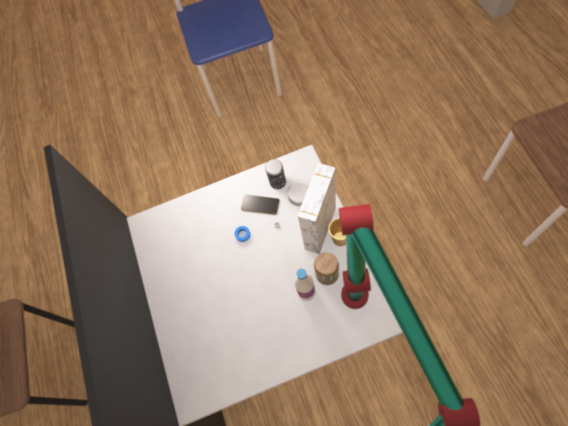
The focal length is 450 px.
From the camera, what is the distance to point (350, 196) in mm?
2364

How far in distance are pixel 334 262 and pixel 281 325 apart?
0.282 metres

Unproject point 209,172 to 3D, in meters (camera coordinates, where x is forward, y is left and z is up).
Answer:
(2.522, 0.415, 0.224)

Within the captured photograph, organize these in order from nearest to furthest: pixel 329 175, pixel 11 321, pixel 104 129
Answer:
pixel 329 175 < pixel 11 321 < pixel 104 129

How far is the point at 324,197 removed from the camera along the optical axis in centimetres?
135.1

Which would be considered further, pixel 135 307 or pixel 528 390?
pixel 528 390

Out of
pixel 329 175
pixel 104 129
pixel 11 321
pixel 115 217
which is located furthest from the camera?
pixel 104 129

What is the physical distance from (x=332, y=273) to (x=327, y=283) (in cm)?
8.8

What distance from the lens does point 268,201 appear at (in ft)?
5.550

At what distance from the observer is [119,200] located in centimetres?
251.5

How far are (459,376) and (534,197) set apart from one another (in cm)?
97.2

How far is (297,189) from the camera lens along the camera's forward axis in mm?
1670

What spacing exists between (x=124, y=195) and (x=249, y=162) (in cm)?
72.5

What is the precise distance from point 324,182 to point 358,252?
0.934 ft

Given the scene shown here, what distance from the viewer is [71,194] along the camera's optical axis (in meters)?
1.297

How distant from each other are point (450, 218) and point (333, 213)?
0.902 m

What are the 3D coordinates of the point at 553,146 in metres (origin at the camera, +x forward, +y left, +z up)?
(1.844, -1.102, 0.272)

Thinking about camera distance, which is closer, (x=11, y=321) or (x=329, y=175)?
(x=329, y=175)

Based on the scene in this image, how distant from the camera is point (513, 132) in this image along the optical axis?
75.08 inches

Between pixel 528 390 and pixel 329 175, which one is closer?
pixel 329 175

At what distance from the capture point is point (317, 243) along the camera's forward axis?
58.91 inches

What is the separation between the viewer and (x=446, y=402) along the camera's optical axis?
3.392 feet

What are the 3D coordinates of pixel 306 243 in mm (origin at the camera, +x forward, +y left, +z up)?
(1532, -76, -103)
